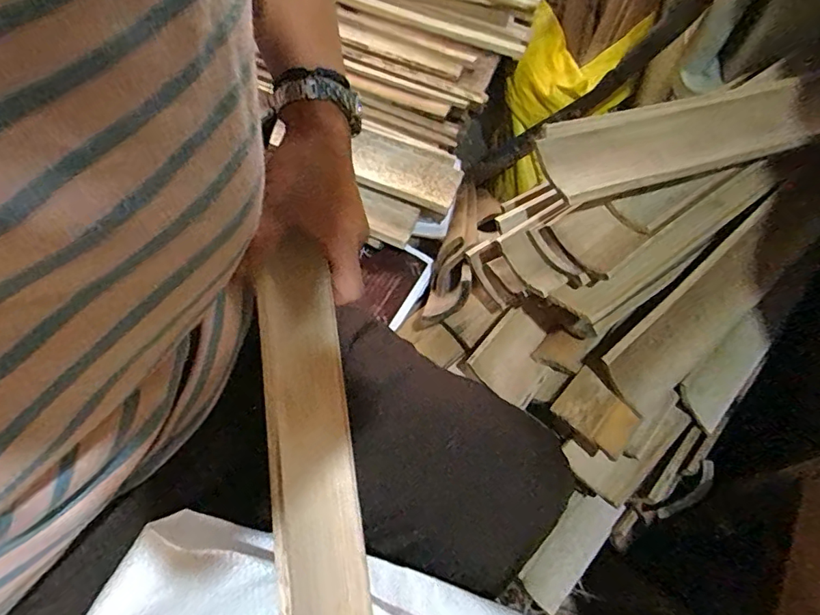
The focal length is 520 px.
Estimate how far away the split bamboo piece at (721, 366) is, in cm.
52.2
